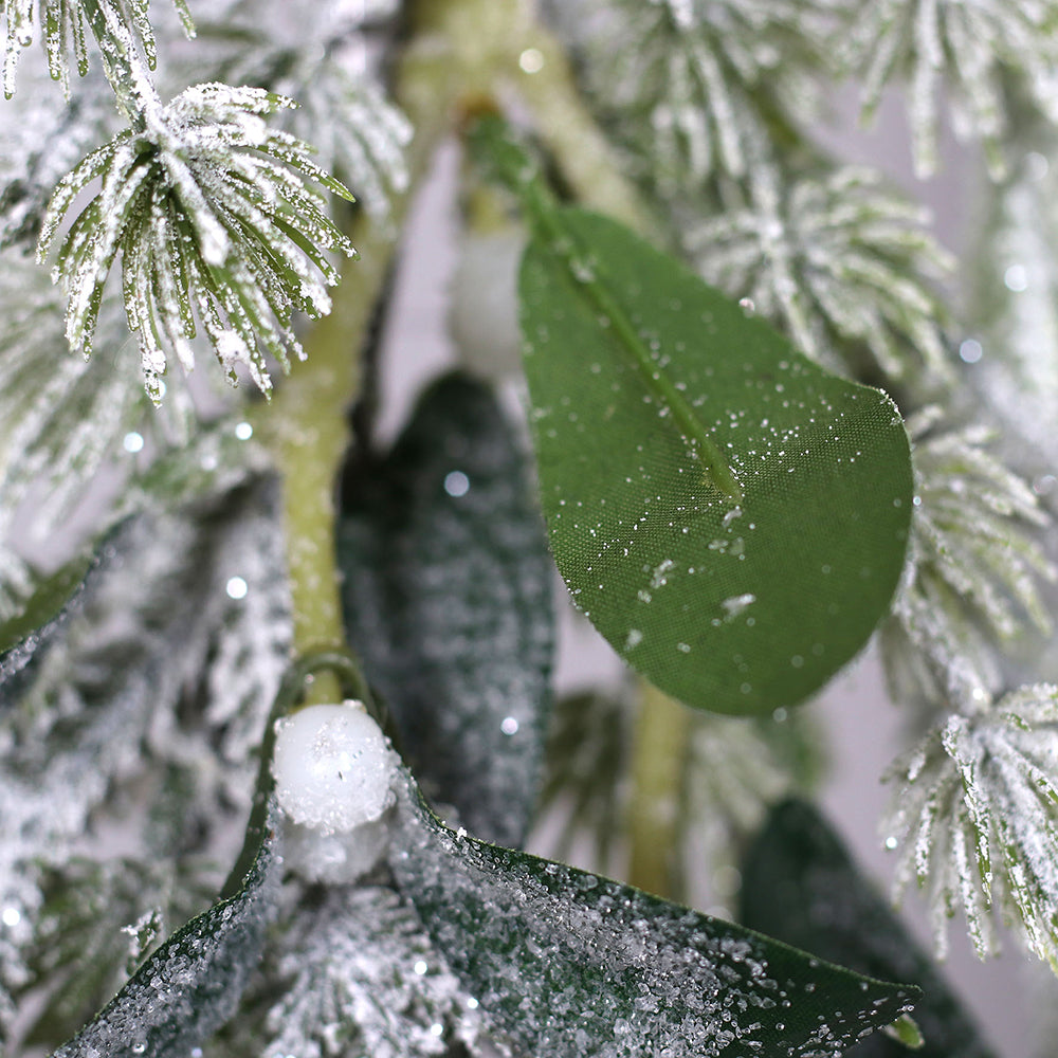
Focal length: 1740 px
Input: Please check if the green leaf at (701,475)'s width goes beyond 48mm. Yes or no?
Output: No.
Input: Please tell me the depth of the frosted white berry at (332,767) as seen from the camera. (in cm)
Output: 14.5cm.
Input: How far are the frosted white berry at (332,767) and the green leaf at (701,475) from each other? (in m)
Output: 0.039m.
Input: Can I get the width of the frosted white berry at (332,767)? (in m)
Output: 0.010m.
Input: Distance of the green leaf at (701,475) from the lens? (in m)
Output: 0.141m.
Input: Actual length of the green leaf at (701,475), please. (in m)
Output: 0.047m.
